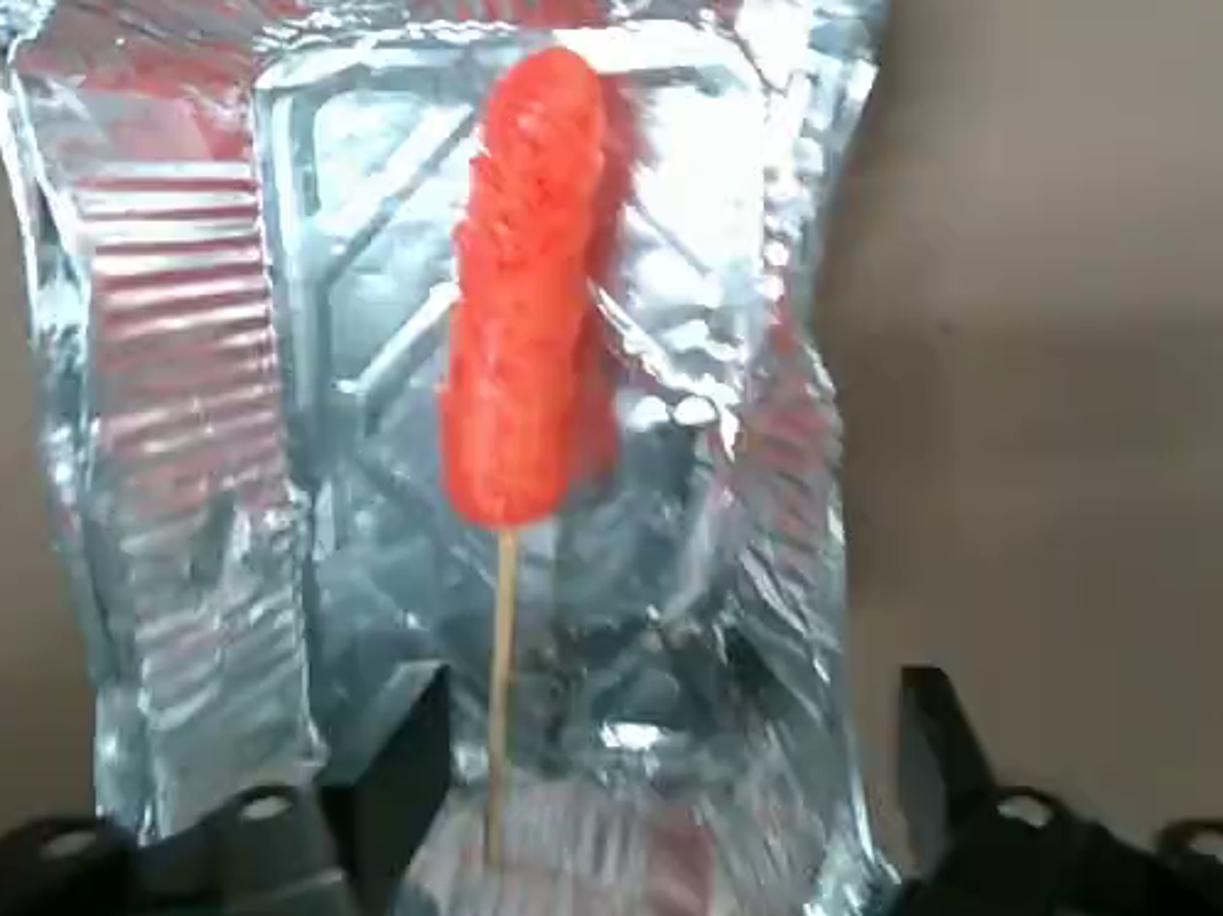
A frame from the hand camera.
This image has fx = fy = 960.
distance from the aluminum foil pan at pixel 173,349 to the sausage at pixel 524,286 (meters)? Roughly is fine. Roughly 0.07 m.
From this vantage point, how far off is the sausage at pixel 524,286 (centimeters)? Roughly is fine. Estimated at 19 cm.
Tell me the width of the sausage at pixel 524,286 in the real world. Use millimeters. Around 25 mm, I'd say.
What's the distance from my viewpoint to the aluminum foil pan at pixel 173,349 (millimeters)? 190 mm from the camera.
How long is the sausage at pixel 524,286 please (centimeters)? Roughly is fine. Best guess, 10 cm.
